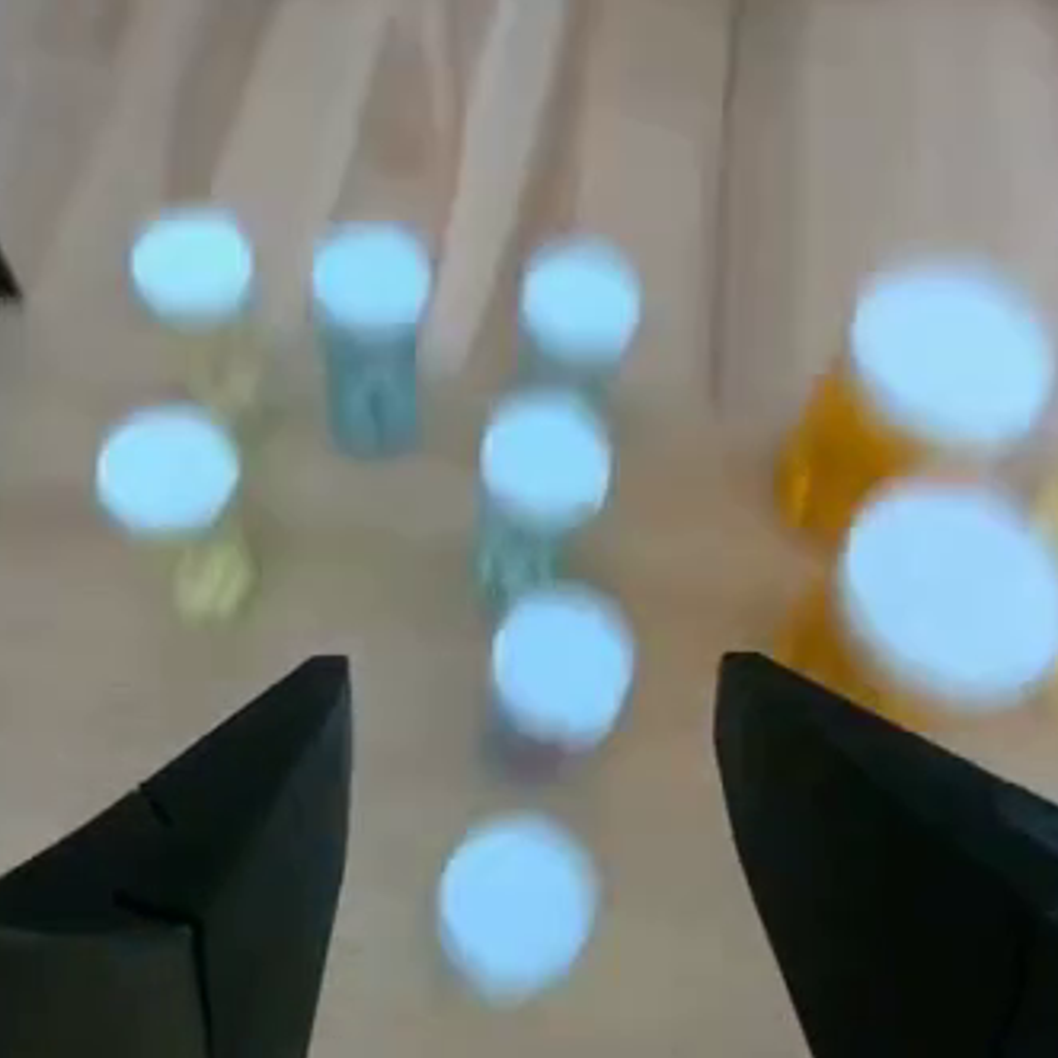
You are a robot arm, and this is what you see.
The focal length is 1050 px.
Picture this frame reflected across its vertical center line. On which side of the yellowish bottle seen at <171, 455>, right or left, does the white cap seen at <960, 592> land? left
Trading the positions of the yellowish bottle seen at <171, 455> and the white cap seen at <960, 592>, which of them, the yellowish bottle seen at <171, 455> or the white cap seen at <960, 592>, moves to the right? the yellowish bottle
